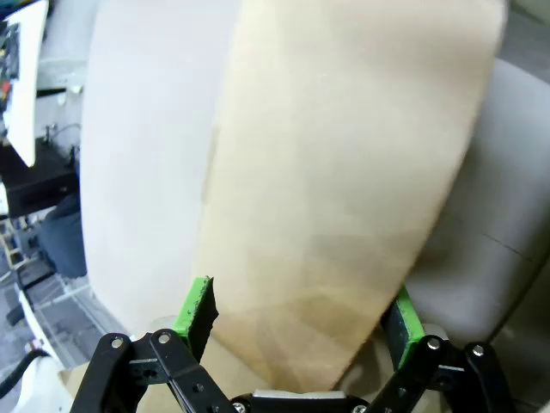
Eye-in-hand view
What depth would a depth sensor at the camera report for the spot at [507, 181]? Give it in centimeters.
17.5 cm.
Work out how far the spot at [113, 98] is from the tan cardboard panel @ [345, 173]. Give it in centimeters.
39.0 cm.
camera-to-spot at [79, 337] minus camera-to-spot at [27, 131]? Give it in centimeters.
195.7 cm.
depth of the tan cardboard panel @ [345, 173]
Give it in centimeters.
12.9 cm.
